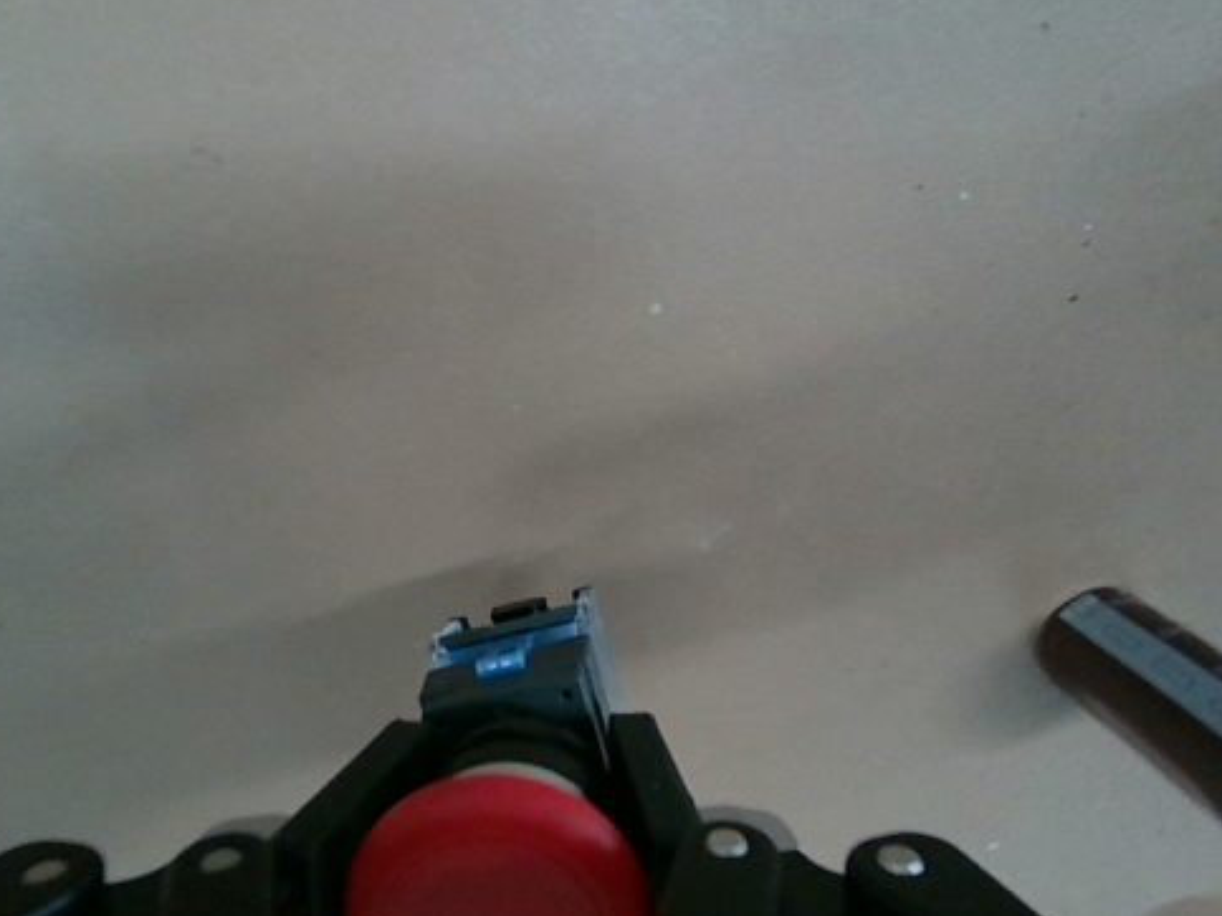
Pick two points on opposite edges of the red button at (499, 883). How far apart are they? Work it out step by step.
Physical size ~ 3.6 cm
Edge pixels: (350, 883), (643, 883)
Apparent size = 643 - 350 = 293 px
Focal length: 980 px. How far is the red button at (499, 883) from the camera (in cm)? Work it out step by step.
Depth = focal length * physical size / apparent size = 980 * 3.6 / 293 = 12.0 cm
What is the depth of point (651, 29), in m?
0.184
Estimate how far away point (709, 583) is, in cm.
22.2
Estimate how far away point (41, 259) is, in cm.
18.4
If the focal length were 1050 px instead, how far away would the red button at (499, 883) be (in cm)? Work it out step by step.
Depth = focal length * physical size / apparent size = 1050 * 3.6 / 293 = 12.9 cm
